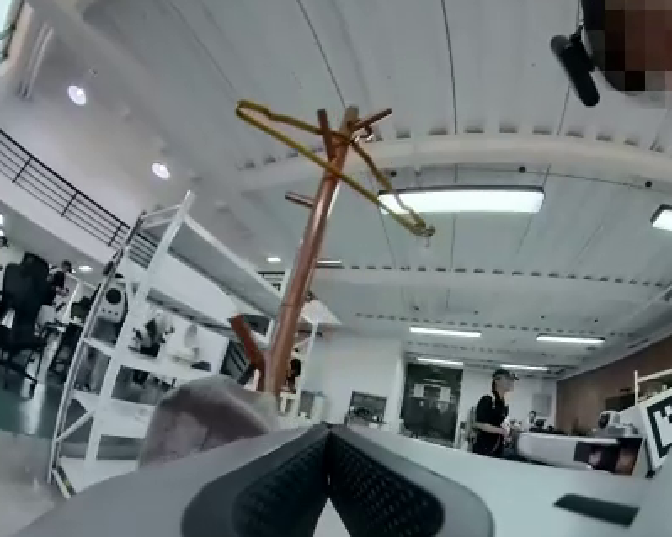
Range to the surface at column 440, row 226, in cm? No need to be exact.
260 cm
Depth-wise, the surface at column 406, row 113 or the surface at column 373, row 278: which comes first?
the surface at column 406, row 113
Guess how far the surface at column 428, row 169 is from the lens. Report lengths in cm. No need to be exact.
202 cm
